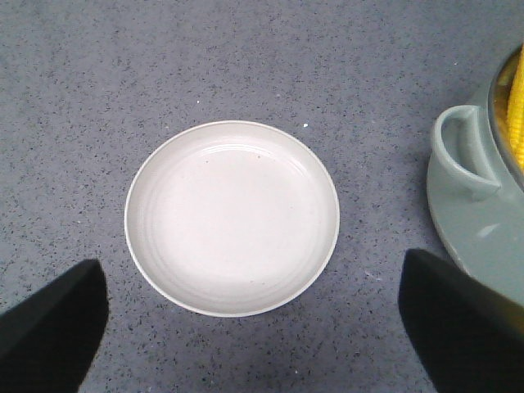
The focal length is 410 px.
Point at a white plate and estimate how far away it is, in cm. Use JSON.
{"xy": [233, 214], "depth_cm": 38.8}
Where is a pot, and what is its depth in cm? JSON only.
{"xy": [476, 178], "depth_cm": 28.2}
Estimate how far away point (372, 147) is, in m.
0.44
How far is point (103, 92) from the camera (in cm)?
47.2
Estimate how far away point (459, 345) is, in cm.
9.3
